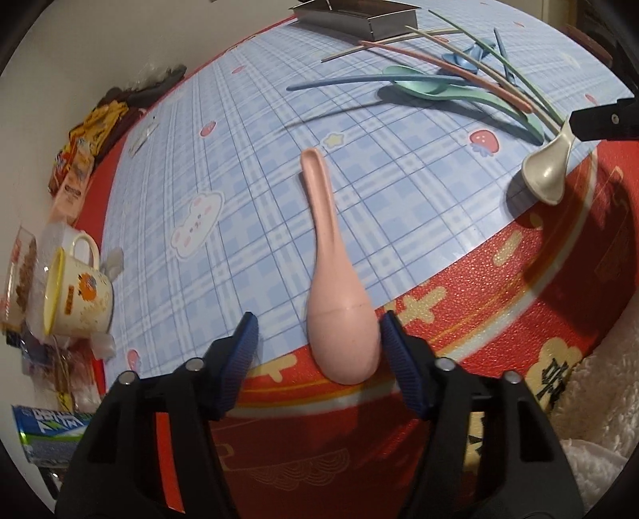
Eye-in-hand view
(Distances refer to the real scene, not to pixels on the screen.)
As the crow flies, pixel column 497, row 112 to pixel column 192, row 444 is 26.7 cm.
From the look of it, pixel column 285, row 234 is 16.2 cm from the camera.
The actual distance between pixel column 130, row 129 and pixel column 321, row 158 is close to 61.7 cm.
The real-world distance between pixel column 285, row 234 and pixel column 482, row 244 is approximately 12.4 cm.
